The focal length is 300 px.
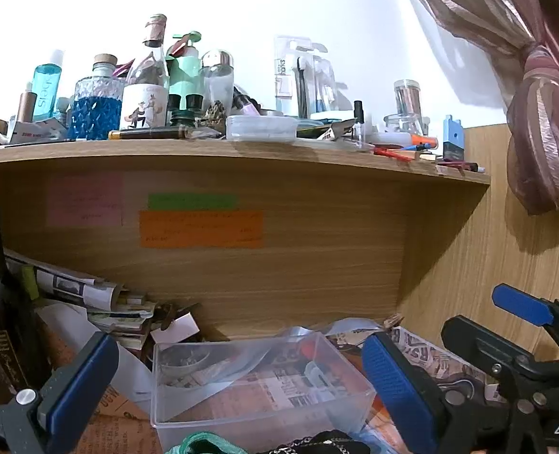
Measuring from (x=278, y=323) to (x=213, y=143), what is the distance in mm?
387

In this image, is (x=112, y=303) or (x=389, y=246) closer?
(x=112, y=303)

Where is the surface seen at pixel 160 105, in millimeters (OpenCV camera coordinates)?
(-119, -129, 269)

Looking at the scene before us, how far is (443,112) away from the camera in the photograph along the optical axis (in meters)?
0.504

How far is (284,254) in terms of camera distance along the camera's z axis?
52.3cm

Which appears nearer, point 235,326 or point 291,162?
point 291,162

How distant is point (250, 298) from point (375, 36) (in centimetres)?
63.0

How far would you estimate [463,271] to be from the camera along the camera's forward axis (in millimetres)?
430

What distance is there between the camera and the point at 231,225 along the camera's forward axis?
48.7cm

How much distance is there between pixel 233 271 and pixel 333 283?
0.199 meters

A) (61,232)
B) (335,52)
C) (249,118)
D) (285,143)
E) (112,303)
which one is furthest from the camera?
(335,52)

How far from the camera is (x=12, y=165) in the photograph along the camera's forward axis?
0.228 meters

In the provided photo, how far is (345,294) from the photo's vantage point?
1.875ft

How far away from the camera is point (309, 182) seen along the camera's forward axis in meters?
0.518

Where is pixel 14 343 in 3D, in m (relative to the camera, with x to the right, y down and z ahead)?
(-0.280, 0.121, 0.197)

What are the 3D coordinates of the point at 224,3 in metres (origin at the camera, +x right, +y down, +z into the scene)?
(-0.088, -0.439, 0.442)

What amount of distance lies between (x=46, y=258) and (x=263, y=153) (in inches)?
16.55

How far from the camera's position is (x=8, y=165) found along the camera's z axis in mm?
217

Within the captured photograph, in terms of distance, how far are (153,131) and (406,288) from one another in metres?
0.558

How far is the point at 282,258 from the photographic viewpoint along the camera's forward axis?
0.522 meters

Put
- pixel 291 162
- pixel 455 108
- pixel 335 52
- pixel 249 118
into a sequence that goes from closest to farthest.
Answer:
pixel 249 118 < pixel 291 162 < pixel 455 108 < pixel 335 52

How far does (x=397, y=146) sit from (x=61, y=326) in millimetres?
489
